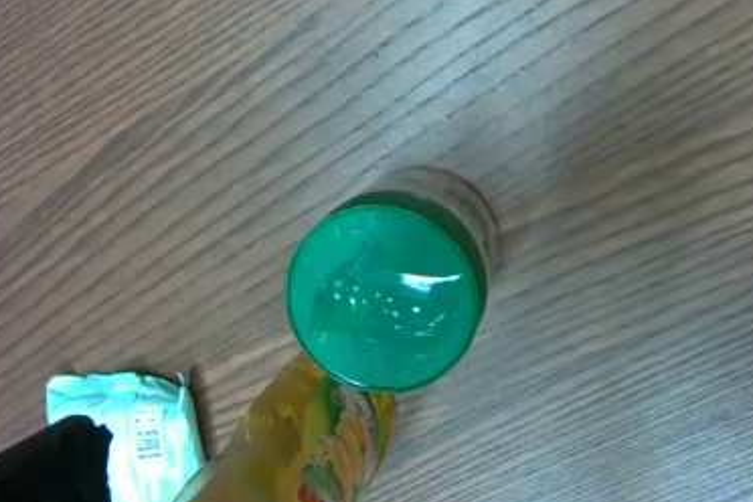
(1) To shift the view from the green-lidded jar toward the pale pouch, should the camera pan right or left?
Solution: Left
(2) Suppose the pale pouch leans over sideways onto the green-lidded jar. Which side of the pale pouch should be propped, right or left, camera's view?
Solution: Right
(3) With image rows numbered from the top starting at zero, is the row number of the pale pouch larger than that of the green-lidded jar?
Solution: Yes
